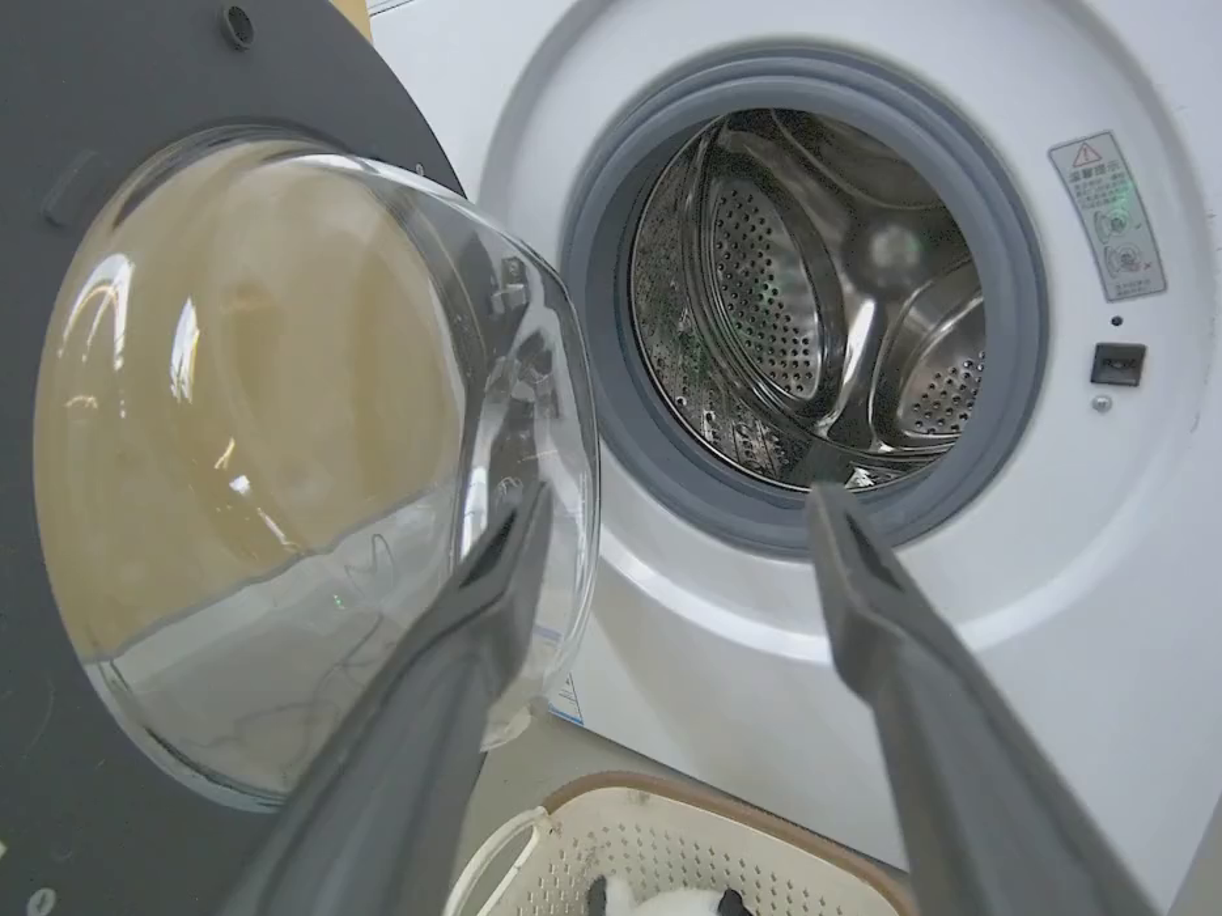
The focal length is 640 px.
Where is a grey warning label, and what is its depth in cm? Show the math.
Pixel: (1095, 174)
Opposite edges: (1081, 139), (1142, 295)
Size in the image = √((1142 − 1081)² + (295 − 139)²) = 168 px
Physical size ≈ 8.1 cm
Distance from the camera = focal length × physical size ÷ size in the image = 640 × 8.1 ÷ 168 = 30.9 cm
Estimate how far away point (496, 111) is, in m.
0.451
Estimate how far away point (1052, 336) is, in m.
0.340
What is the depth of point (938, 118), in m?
0.323
